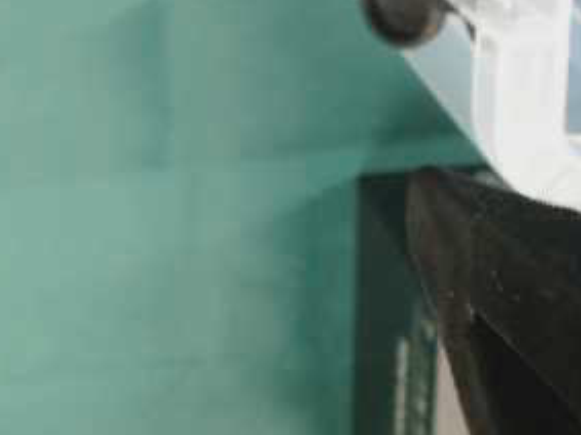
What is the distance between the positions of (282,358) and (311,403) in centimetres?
2.4

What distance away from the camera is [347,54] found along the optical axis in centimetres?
42.1

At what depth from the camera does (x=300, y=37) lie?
0.415 meters

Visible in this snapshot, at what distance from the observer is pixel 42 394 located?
1.481ft

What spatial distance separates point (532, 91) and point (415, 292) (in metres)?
0.143

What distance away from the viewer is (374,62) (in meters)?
0.425

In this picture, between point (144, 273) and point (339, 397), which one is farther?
point (339, 397)

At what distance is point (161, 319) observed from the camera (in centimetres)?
44.8

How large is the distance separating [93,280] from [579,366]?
0.334m

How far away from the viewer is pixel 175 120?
1.366 ft

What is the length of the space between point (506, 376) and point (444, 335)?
0.012m

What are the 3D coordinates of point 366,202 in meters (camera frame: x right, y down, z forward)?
(0.025, -0.005, 0.436)

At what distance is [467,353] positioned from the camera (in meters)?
0.147

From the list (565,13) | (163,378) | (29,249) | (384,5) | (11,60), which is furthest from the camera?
(163,378)

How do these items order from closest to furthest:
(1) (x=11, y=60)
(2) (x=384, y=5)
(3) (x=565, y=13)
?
(3) (x=565, y=13) → (2) (x=384, y=5) → (1) (x=11, y=60)

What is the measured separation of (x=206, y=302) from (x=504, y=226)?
321 millimetres

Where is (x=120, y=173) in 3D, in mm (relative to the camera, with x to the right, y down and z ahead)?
(-55, -14, 420)

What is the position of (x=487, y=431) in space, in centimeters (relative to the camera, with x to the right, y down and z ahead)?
(2.0, 2.2, 14.1)

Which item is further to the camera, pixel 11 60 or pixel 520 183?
pixel 11 60

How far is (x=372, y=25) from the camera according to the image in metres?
0.310

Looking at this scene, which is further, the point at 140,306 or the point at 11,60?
the point at 140,306

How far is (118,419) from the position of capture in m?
0.463

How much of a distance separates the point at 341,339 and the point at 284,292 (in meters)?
0.030
